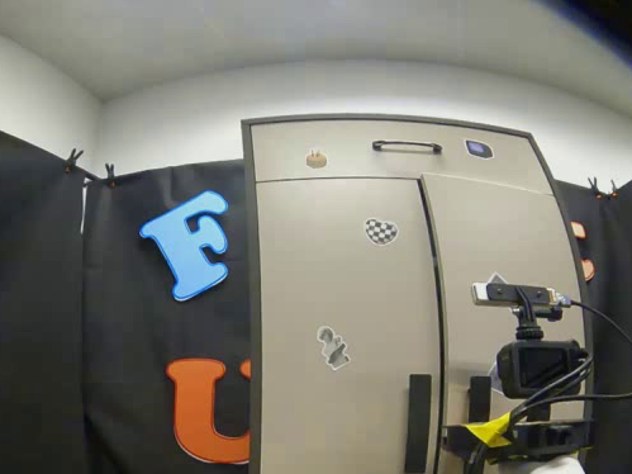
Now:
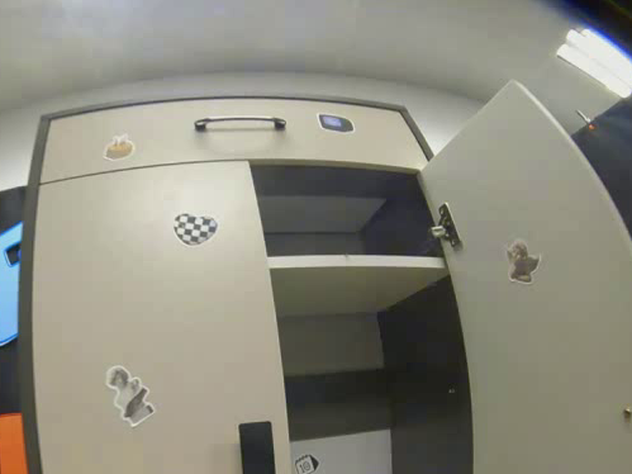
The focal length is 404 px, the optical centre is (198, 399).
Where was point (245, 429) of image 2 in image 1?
[413, 378]
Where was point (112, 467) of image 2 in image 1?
[315, 400]
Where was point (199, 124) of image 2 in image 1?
[376, 145]
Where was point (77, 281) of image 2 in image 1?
[296, 264]
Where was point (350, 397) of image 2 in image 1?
hidden
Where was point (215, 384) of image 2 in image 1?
[393, 345]
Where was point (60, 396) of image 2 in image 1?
[282, 346]
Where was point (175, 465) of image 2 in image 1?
[360, 403]
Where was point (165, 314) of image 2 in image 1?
[360, 294]
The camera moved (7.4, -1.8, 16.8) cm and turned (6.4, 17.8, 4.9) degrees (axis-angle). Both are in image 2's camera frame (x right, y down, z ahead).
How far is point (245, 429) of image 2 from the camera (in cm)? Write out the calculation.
In image 1: (413, 378)
Lens distortion: too large to triangulate
Depth by eye ~ 36.6 cm
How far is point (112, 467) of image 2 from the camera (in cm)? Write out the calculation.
In image 1: (315, 400)
Lens distortion: too large to triangulate
Depth by eye ~ 37.6 cm
